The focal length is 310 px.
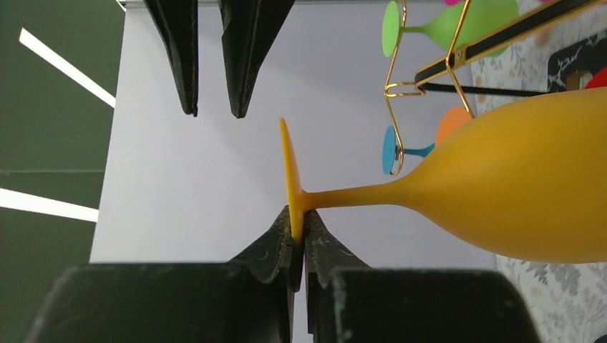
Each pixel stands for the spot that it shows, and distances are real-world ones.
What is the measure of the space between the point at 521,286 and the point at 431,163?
0.619m

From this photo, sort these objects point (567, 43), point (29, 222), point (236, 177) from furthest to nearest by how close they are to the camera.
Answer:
point (29, 222) > point (236, 177) > point (567, 43)

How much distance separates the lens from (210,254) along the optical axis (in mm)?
693

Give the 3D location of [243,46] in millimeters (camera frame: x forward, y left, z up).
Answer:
(159, 32, 67)

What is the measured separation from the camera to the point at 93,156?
1024 mm

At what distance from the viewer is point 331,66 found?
0.799 metres

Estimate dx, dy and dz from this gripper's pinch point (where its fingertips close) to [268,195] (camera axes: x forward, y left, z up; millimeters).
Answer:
(573, 82, -29)

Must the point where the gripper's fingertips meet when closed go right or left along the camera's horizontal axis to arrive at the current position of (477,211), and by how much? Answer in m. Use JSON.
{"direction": "right", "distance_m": 0.072}

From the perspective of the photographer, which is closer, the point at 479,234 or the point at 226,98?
the point at 479,234

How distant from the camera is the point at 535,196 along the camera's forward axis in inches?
4.46

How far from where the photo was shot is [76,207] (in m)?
1.007

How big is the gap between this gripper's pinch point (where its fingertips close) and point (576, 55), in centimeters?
52.8

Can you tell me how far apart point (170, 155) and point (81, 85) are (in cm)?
65.6

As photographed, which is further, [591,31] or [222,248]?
[222,248]

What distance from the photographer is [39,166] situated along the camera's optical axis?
1.045 metres

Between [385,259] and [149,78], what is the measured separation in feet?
2.466

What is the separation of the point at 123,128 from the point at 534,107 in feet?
2.838

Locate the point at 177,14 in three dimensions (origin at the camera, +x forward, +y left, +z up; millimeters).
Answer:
(135, 57, 71)

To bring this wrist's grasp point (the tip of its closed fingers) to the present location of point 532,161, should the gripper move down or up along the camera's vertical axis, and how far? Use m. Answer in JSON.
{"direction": "up", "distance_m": 0.024}

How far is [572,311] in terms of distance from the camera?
474 millimetres

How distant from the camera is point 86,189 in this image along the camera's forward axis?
1.016 m

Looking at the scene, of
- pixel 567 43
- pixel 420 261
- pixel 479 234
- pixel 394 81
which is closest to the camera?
pixel 479 234

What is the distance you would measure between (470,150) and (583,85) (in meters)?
0.461

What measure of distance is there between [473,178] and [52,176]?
1.302 meters

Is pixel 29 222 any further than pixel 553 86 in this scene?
Yes

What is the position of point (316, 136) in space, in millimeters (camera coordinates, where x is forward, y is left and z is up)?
(754, -29, 95)

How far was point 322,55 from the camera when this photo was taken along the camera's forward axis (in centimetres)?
80.8
